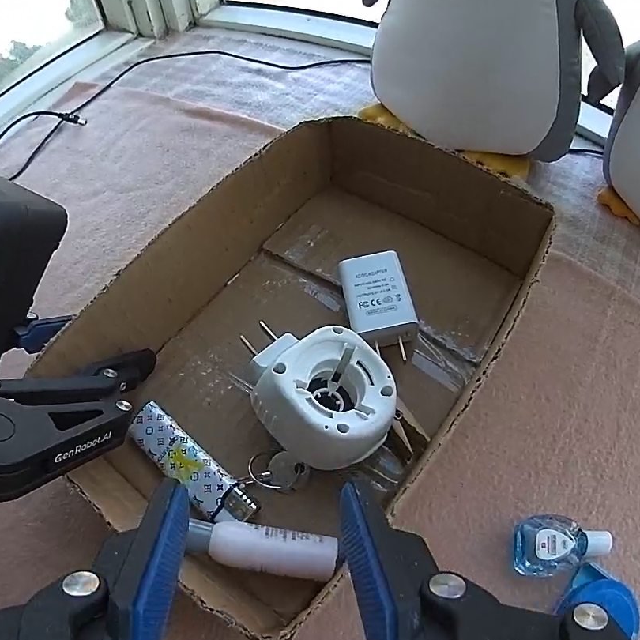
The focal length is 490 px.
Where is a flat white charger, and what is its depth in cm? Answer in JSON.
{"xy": [376, 294], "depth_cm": 25.1}
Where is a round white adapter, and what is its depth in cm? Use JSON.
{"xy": [325, 399], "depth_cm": 21.3}
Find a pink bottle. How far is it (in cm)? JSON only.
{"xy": [273, 547], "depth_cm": 19.6}
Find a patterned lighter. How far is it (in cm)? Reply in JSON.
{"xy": [182, 462], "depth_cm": 23.2}
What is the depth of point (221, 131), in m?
0.389
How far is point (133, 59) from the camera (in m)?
0.504
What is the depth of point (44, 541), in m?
0.239
